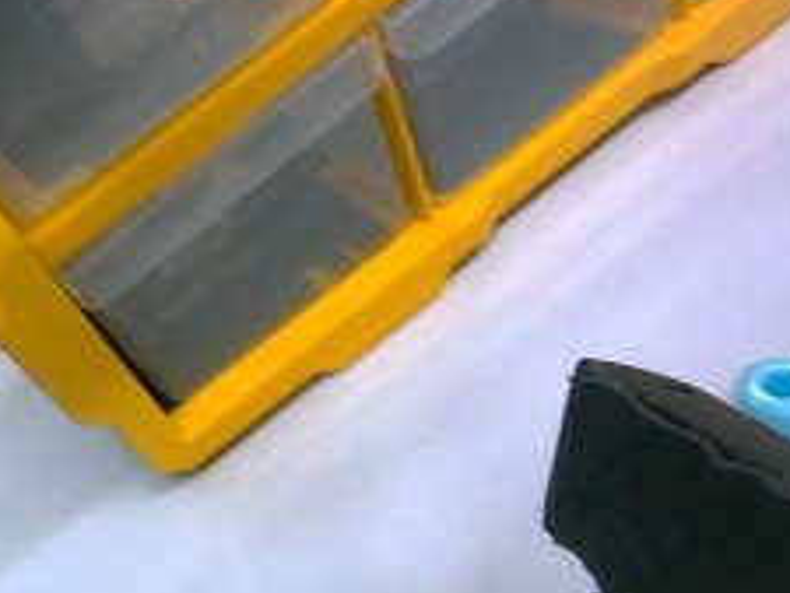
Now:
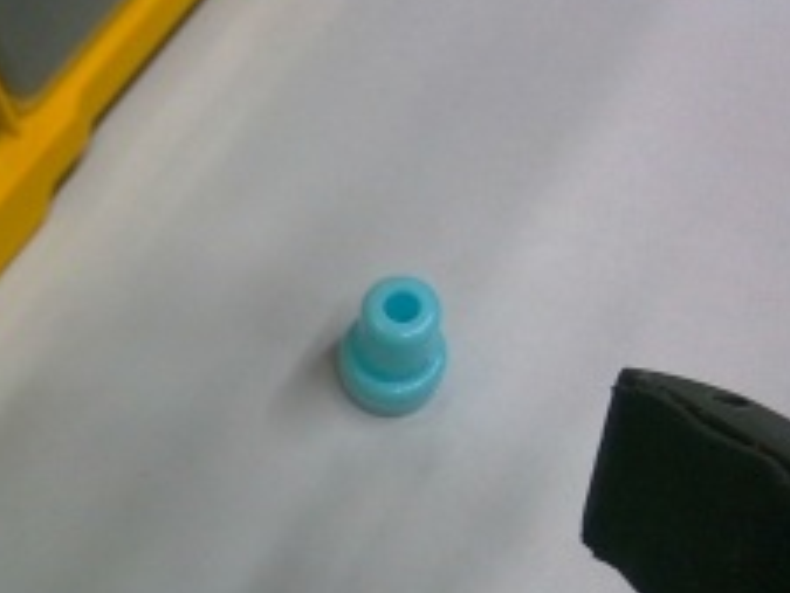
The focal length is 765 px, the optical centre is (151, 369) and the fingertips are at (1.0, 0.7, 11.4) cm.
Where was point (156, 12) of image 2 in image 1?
[576, 131]
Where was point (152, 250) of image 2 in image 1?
[535, 326]
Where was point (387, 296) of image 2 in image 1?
[766, 375]
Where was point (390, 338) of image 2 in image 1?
[767, 412]
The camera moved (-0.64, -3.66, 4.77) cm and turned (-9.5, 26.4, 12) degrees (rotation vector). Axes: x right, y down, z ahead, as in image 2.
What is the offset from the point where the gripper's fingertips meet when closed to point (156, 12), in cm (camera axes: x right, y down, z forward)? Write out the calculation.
Match in image 1: (576, 131)
Lens distortion: small
Without the rotation = (576, 131) rotated by (9.5, -26.4, -12) degrees = (136, -25)
Parallax in y = -25 − 12 = -37 px
Pixels from centre = -25 − 369 = -394 px
Depth = (focal length × move down − pixels from centre × move ahead) ÷ parallax = (765 × (-3.66) − (-394) × 4.77) ÷ (-37) = (-2799.9 − (-1879.38)) ÷ (-37) = -920.52 ÷ (-37) = 24.9 cm
Right of the camera = (x − centre x) × depth ÷ focal length = (156 − 151) × 24.9 ÷ 765 = 0.2 cm
Down from the camera = (y − centre y) × depth ÷ focal length = (12 − 369) × 24.9 ÷ 765 = -11.6 cm
Offset = (right, down, depth) − fingertips = (0.2, -11.6, 24.9) − (1.0, 0.7, 11.4) = (-0.8, -12.3, 13.5) cm
Between the fingers? no
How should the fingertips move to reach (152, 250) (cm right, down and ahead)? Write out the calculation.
Match in image 1: (535, 326)
Lens distortion: small
Without the rotation = (535, 326) rotated by (9.5, -26.4, -12) degrees = (132, 168)
Parallax in y = 168 − 250 = -82 px
Pixels from centre = 168 − 369 = -201 px
Depth = (focal length × move down − pixels from centre × move ahead) ÷ parallax = (765 × (-3.66) − (-201) × 4.77) ÷ (-82) = (-2799.9 − (-958.77)) ÷ (-82) = -1841.13 ÷ (-82) = 22.5 cm
Right of the camera = (x − centre x) × depth ÷ focal length = (152 − 151) × 22.5 ÷ 765 = 0.0 cm
Down from the camera = (y − centre y) × depth ÷ focal length = (250 − 369) × 22.5 ÷ 765 = -3.5 cm
Offset = (right, down, depth) − fingertips = (0.0, -3.5, 22.5) − (1.0, 0.7, 11.4) = (-1.0, -4.2, 11.1) cm
Between the fingers? no
